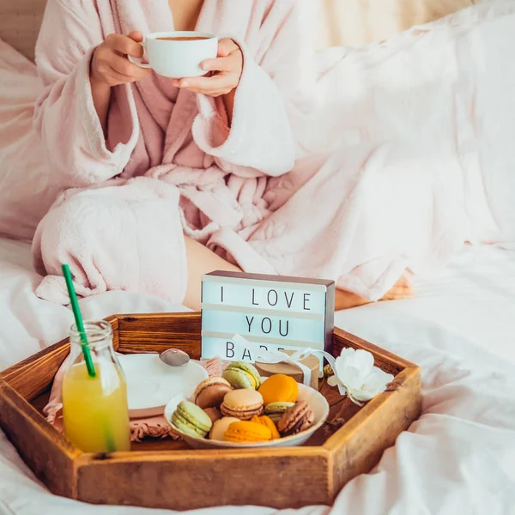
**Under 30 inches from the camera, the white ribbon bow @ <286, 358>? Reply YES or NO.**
NO

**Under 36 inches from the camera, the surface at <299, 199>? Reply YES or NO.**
NO

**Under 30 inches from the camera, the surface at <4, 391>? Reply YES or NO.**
NO

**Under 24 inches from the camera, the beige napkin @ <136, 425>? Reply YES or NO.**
NO

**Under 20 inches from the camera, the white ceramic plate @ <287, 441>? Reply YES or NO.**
NO

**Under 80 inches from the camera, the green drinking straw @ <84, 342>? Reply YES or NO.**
YES

